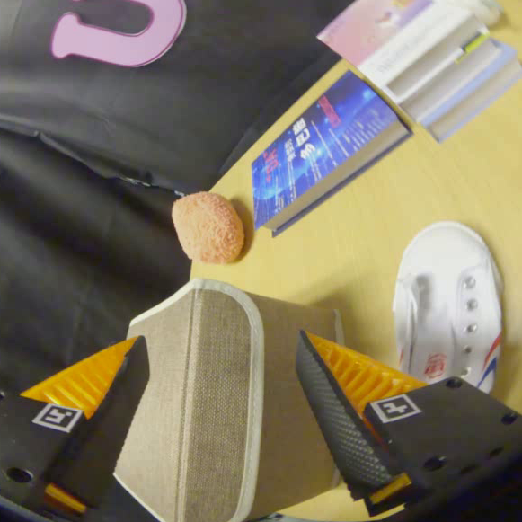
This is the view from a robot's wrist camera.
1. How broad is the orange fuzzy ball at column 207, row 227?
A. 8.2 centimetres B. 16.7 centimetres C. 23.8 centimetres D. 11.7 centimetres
D
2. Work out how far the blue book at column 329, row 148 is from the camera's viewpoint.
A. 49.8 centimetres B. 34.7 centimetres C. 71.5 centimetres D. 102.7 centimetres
B
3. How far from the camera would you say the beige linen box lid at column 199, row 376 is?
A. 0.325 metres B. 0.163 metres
B
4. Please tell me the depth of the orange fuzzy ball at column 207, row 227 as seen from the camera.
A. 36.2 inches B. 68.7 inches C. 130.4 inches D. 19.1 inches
D
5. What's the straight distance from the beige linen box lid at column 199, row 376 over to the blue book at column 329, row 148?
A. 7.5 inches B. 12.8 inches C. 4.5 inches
B
